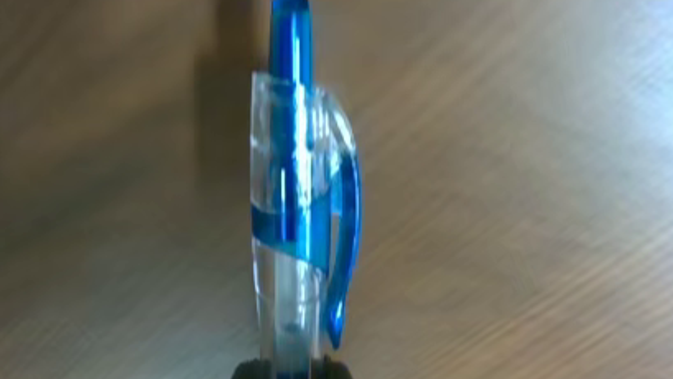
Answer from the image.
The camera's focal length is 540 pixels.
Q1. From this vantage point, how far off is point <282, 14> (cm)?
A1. approx. 7.7 centimetres

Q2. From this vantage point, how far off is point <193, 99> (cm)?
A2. approx. 8.8 centimetres

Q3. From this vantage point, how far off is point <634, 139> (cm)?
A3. approx. 8.9 centimetres

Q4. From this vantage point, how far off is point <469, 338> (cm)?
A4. approx. 10.6 centimetres

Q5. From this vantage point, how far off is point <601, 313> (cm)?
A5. approx. 10.3 centimetres

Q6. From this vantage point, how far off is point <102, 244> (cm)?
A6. approx. 10.0 centimetres

